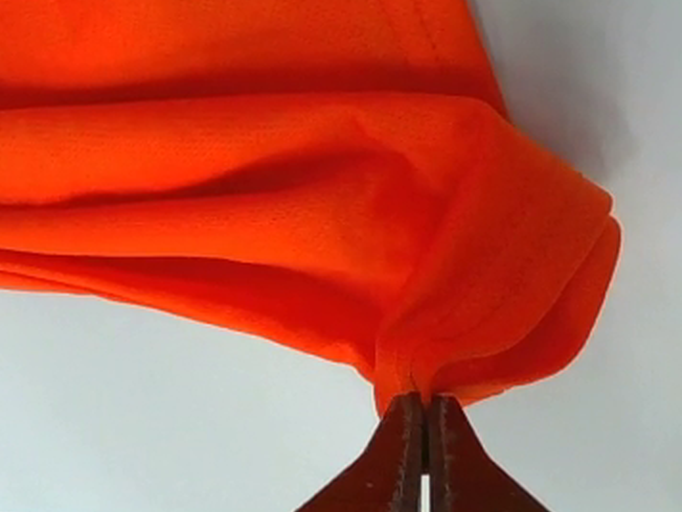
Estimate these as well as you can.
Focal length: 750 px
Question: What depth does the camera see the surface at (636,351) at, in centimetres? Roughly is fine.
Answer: 20 centimetres

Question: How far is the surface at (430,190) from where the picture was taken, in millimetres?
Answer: 180 millimetres

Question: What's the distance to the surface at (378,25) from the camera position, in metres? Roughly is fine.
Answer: 0.17 metres

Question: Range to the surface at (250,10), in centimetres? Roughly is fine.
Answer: 18 centimetres

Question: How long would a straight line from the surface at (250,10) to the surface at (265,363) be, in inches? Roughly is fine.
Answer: 5 inches

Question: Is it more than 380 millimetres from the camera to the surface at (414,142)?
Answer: No

